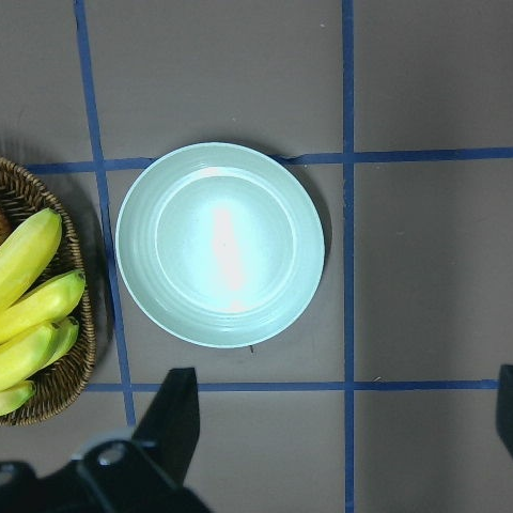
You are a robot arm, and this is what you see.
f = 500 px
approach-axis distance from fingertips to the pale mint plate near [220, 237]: 32.6 cm
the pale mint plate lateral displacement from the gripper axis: left by 10.6 cm
